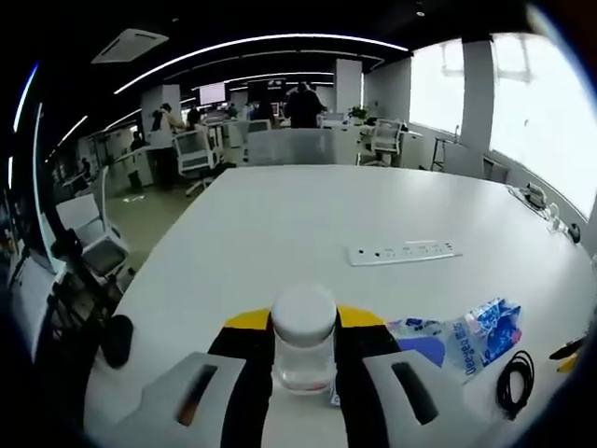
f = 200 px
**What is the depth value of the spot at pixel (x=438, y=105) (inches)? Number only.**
96.9

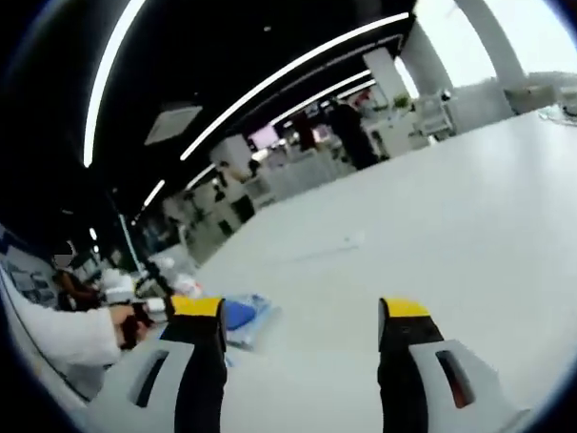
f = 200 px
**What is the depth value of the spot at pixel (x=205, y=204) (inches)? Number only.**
189.4

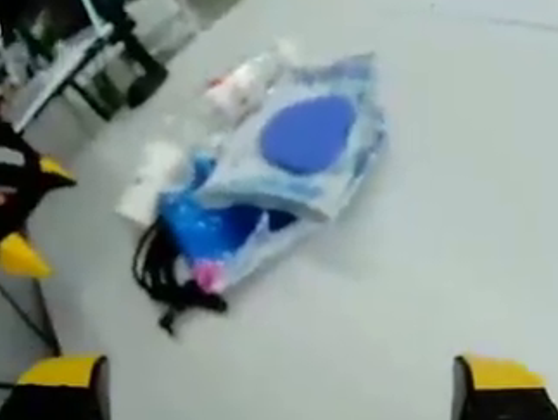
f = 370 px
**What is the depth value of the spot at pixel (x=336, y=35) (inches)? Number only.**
17.3

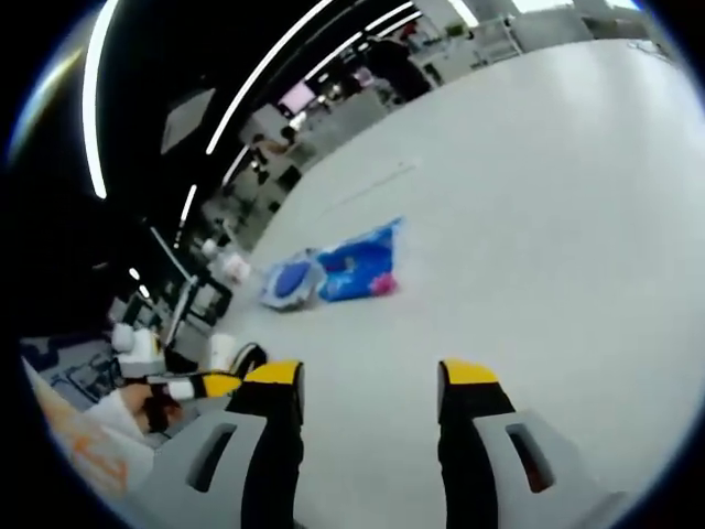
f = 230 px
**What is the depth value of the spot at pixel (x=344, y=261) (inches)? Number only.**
12.2

